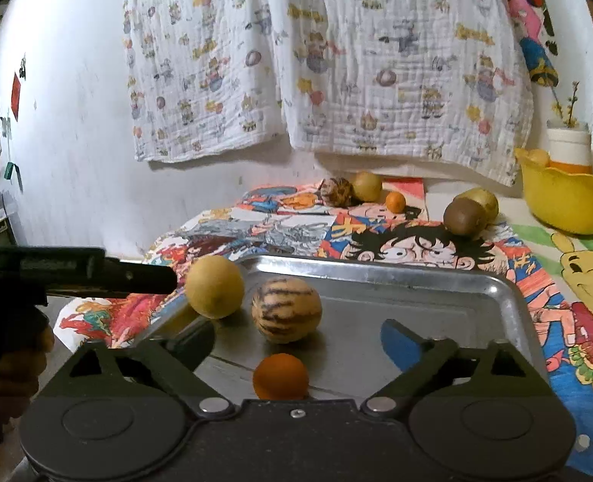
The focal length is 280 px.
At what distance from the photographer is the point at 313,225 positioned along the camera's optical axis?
424 millimetres

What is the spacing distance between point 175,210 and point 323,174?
0.476 m

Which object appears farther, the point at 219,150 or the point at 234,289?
the point at 219,150

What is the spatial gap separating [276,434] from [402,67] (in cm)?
53.2

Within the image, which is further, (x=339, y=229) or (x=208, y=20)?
(x=208, y=20)

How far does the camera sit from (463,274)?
0.233 m

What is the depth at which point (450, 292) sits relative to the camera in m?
0.234

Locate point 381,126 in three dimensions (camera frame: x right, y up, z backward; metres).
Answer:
(0.152, 0.207, -0.470)

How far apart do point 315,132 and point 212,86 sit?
0.974 feet

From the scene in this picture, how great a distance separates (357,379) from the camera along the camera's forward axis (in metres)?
0.170

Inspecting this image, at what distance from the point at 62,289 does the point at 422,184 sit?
1.801 ft

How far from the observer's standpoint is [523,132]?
355 mm

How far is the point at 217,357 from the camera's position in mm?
204

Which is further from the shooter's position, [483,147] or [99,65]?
[99,65]

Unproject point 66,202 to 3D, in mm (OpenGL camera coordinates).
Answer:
(-1215, 220, -1137)

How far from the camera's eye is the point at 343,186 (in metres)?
0.477

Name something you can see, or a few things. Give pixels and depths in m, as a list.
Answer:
- metal tray [516, 296]: 0.187 m

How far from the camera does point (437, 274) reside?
24.5 centimetres
